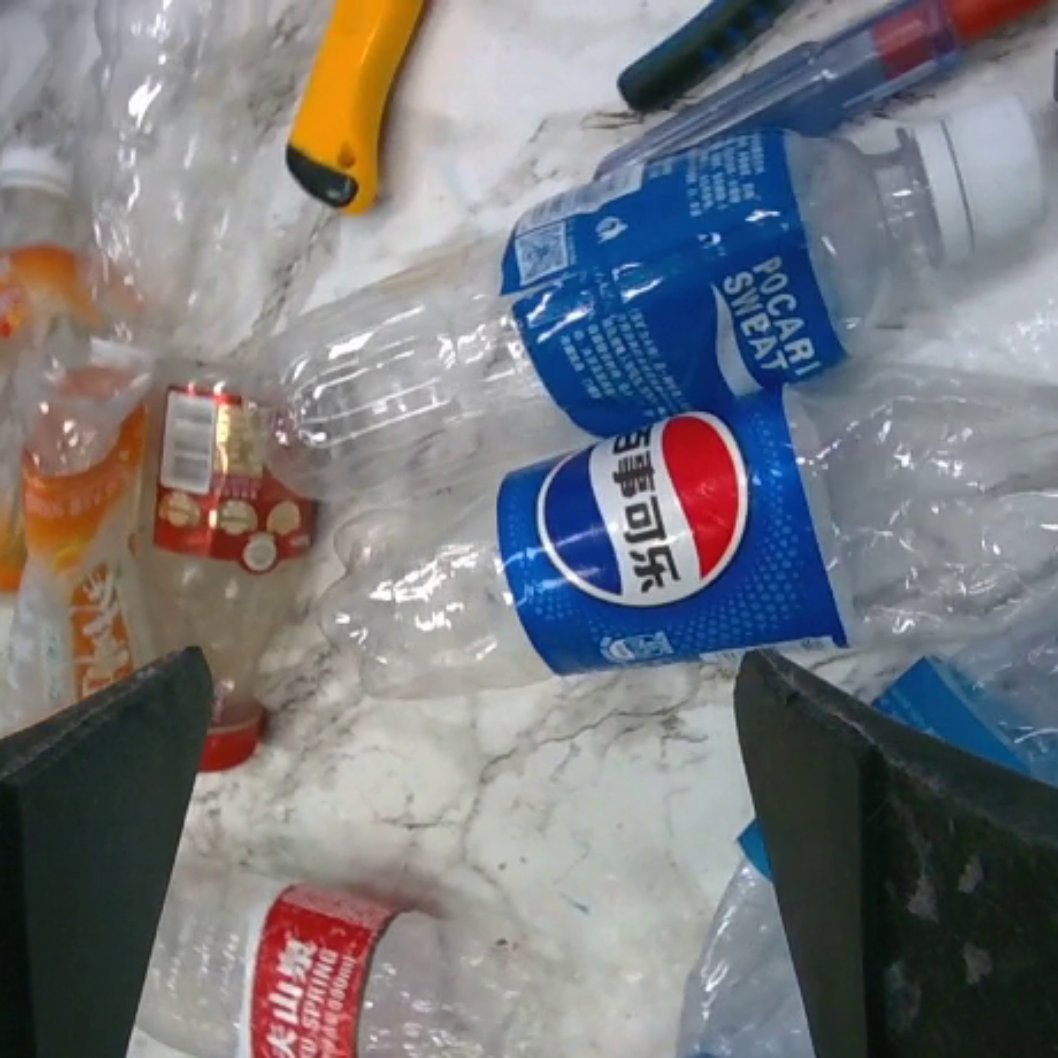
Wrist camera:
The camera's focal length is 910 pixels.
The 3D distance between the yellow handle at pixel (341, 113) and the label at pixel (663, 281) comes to 0.156m.
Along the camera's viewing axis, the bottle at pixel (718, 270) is 0.196m out.
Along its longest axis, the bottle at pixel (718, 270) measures 0.198m.
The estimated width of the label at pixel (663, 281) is 0.067m.
